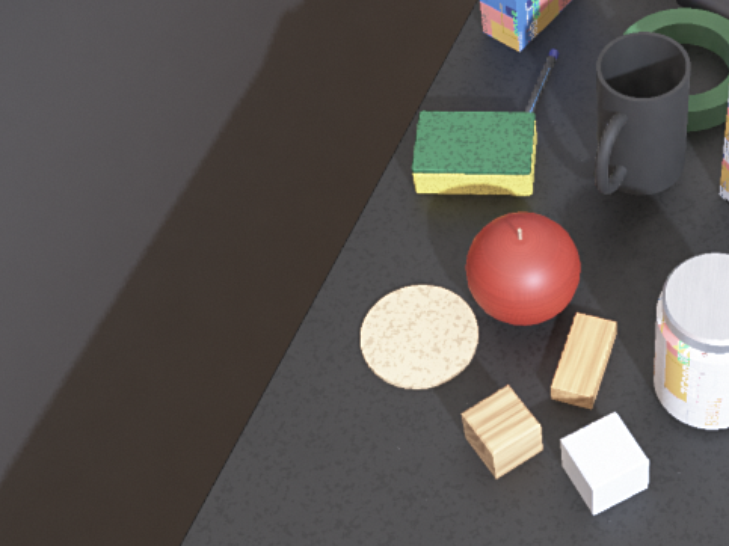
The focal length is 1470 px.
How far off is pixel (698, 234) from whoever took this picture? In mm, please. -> The estimated depth of pixel (698, 234) from the camera is 1077 mm.
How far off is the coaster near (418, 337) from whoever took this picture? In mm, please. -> The estimated depth of the coaster near (418, 337) from the camera is 1056 mm.
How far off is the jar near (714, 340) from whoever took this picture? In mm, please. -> The estimated depth of the jar near (714, 340) from the camera is 898 mm.
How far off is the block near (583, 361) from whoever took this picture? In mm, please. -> The estimated depth of the block near (583, 361) from the camera is 1010 mm.
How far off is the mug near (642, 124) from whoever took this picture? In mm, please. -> The estimated depth of the mug near (642, 124) from the camera is 1035 mm.
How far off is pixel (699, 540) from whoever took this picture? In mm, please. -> The estimated depth of pixel (699, 540) from the camera is 945 mm.
